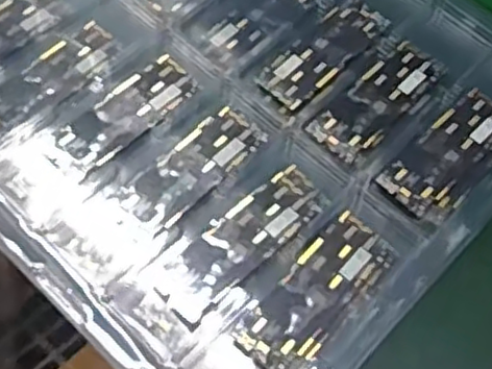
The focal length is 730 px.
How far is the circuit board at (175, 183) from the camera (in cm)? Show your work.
Edges: (116, 229), (257, 124)
Actual size ~ 13.0 cm
Size in pixels = sqrt((257 - 116)**2 + (229 - 124)**2) = 176 px
Depth = focal length * actual size / size in pixels = 730 * 13.0 / 176 = 53.9 cm
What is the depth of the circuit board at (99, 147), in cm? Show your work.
Edges: (26, 210), (182, 63)
Actual size ~ 16.3 cm
Size in pixels = sqrt((182 - 26)**2 + (210 - 63)**2) = 214 px
Depth = focal length * actual size / size in pixels = 730 * 16.3 / 214 = 55.6 cm
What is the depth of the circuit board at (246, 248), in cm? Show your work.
Edges: (166, 310), (308, 178)
Actual size ~ 13.8 cm
Size in pixels = sqrt((308 - 166)**2 + (310 - 178)**2) = 194 px
Depth = focal length * actual size / size in pixels = 730 * 13.8 / 194 = 51.9 cm
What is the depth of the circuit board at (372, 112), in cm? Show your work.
Edges: (328, 154), (429, 58)
Actual size ~ 11.2 cm
Size in pixels = sqrt((429 - 328)**2 + (154 - 58)**2) = 139 px
Depth = focal length * actual size / size in pixels = 730 * 11.2 / 139 = 58.8 cm
